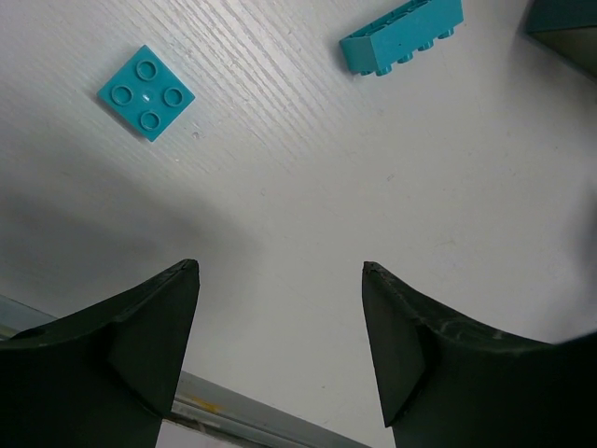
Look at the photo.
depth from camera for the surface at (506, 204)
33.7cm.

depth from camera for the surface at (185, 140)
20.3cm.

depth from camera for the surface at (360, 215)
27.2cm.

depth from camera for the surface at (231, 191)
22.5cm.

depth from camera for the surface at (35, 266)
19.5cm.

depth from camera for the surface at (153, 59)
16.7cm.

